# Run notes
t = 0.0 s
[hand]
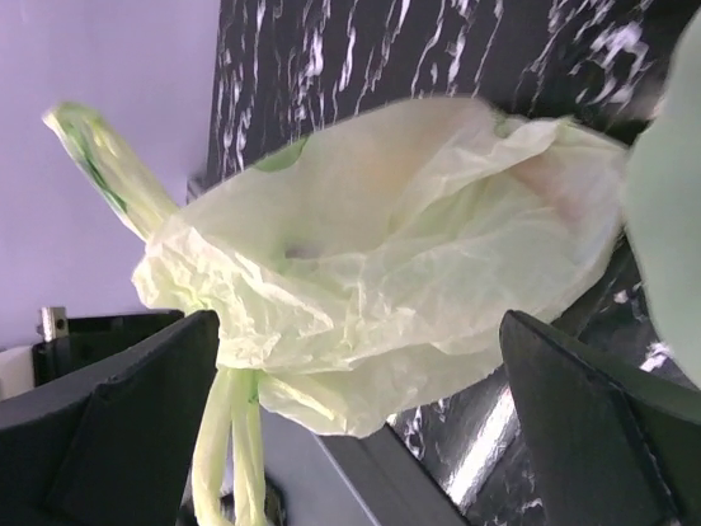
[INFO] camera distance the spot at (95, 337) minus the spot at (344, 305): 50mm.
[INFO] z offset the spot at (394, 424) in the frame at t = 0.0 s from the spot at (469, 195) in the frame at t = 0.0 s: 234mm.
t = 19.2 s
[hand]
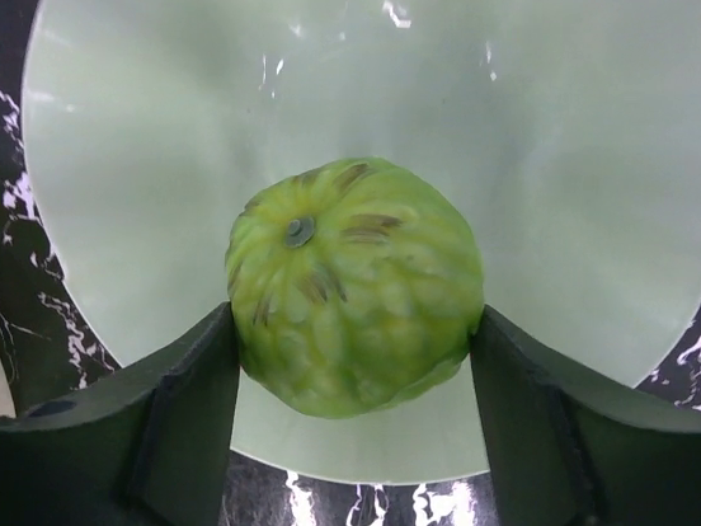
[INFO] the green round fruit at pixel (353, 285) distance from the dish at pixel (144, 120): 118mm.
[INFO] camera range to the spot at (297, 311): 118mm.
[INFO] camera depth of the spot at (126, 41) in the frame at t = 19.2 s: 164mm.
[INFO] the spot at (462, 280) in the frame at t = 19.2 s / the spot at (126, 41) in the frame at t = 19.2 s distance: 135mm.
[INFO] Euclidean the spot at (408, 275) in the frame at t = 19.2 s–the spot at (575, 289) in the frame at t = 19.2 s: 93mm.
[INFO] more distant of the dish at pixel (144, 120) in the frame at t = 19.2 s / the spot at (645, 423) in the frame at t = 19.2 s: The dish at pixel (144, 120) in the frame at t = 19.2 s.
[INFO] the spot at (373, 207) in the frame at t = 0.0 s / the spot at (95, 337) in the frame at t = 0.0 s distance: 165mm.
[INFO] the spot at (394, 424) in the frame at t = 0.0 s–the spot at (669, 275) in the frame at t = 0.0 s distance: 339mm.
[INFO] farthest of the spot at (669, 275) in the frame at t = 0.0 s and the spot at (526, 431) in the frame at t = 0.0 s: The spot at (669, 275) in the frame at t = 0.0 s.
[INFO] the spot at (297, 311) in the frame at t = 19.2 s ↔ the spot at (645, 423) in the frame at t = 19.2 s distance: 76mm.
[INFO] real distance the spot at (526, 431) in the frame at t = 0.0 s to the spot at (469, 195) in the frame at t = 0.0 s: 161mm.
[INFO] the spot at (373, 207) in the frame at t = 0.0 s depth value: 253mm.
